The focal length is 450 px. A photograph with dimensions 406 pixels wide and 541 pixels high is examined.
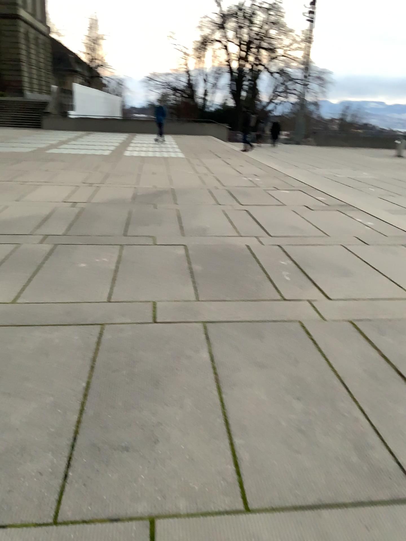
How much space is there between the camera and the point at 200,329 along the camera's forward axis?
3271 mm

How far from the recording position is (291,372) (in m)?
2.75

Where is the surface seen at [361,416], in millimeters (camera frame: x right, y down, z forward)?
(842, 802, 2369)

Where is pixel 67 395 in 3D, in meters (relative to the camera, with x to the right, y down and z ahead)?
(-0.73, 0.71, 2.44)

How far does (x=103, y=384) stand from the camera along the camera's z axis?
100 inches

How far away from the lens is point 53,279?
13.4ft

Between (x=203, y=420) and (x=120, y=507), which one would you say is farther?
(x=203, y=420)

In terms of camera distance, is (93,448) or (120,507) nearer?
(120,507)

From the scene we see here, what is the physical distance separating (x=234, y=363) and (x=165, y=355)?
1.49 ft

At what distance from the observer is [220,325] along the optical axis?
3.35 metres

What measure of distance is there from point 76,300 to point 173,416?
169 centimetres

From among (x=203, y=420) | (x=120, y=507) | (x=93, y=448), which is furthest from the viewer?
(x=203, y=420)

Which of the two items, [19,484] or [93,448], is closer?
[19,484]

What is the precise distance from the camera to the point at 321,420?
2.32 m

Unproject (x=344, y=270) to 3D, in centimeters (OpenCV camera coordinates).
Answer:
(144, 6, 454)

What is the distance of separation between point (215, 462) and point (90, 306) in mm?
1897

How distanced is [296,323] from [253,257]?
4.87 ft

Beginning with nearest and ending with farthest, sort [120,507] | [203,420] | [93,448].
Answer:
[120,507], [93,448], [203,420]

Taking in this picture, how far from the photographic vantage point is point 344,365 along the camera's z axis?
2.84 m

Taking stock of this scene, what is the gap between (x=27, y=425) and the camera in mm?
2215

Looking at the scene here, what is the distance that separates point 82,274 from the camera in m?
4.20

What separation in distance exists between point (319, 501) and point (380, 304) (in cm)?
230

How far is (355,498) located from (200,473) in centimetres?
65
